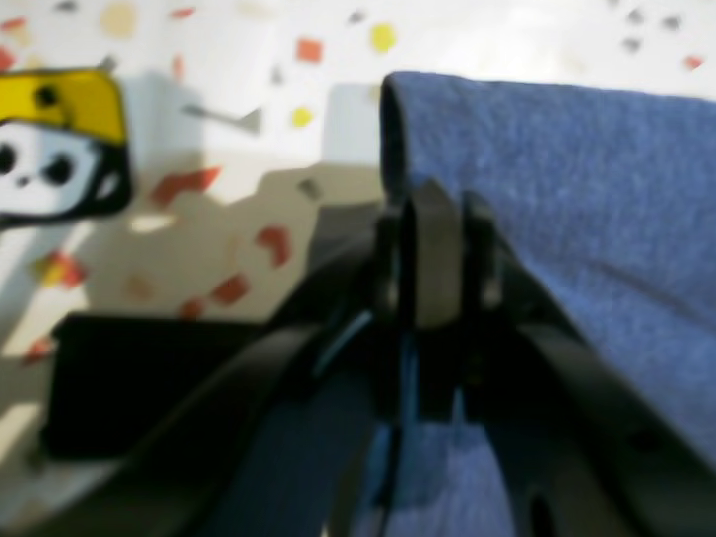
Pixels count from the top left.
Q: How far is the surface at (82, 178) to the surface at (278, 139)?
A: 2.2 inches
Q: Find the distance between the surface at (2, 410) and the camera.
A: 6.3 inches
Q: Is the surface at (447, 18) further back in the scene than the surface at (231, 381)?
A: Yes
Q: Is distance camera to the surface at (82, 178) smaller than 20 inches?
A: Yes
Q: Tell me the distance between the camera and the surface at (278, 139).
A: 6.9 inches
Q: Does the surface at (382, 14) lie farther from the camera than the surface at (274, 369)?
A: Yes
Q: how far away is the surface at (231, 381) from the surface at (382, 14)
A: 5.8 inches
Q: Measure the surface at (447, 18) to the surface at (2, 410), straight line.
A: 7.0 inches
